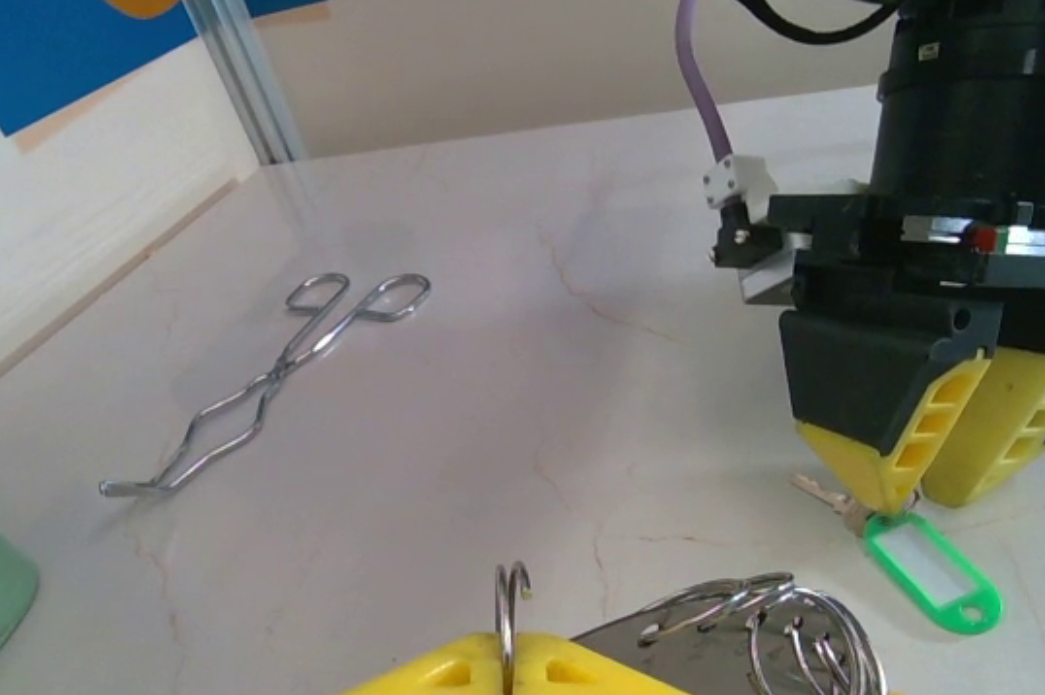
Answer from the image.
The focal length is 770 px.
the green tag at column 917, row 558 end-to-end length (centimeters) ... 5
